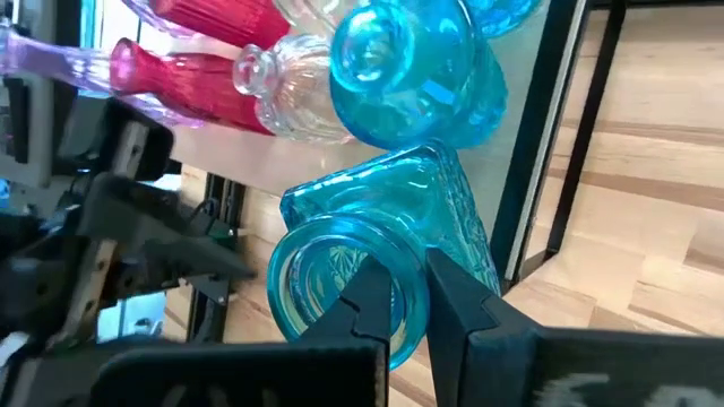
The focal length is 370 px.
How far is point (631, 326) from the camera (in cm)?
28.9
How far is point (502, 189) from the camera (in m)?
0.173
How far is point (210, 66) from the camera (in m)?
0.260
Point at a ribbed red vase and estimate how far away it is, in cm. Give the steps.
Position in the image: (187, 78)
Endpoints: (186, 114), (199, 53)
Size in the image = sqrt((199 - 186)**2 + (114 - 53)**2) = 62 px
Actual size ~ 4.4 cm
Depth = focal length * actual size / size in the image = 370 * 4.4 / 62 = 26.3 cm
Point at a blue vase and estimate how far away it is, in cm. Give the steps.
Position in the image: (386, 209)
Endpoints: (270, 304), (482, 227)
Size in the image = sqrt((482 - 270)**2 + (304 - 227)**2) = 226 px
Actual size ~ 7.5 cm
Depth = focal length * actual size / size in the image = 370 * 7.5 / 226 = 12.3 cm
